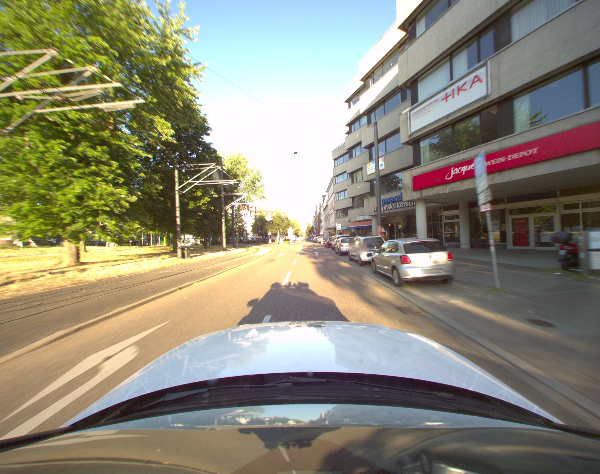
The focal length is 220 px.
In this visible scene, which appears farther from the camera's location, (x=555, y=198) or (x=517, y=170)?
(x=555, y=198)

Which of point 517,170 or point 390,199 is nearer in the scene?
point 517,170

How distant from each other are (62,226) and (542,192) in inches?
1033

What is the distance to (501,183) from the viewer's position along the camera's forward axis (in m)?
10.7

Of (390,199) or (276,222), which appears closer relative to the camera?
(390,199)

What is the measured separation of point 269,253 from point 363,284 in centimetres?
1958

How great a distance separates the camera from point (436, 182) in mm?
12921

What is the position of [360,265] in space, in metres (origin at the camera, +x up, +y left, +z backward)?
(-1.52, -2.95, -11.75)

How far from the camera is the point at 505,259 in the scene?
400 inches

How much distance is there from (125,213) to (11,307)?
8.74 m

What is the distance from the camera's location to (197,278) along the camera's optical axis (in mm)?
8993

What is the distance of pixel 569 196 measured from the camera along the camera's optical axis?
12.4 m

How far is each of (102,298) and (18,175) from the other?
9333mm

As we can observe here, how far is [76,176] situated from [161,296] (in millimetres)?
8396

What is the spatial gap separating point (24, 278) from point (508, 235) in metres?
25.0

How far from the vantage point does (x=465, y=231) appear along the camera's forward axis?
1671cm

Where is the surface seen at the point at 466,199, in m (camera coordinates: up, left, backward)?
(2.45, -11.09, -15.36)

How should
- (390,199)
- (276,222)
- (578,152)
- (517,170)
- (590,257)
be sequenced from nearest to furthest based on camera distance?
(590,257), (578,152), (517,170), (390,199), (276,222)

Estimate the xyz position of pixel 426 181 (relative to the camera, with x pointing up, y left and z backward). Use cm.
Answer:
(323, -737, -1351)

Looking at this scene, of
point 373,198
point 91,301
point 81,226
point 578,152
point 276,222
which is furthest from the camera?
point 276,222

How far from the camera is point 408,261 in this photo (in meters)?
6.53

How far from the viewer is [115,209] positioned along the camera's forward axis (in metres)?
10.3

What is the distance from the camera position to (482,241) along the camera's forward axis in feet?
51.6
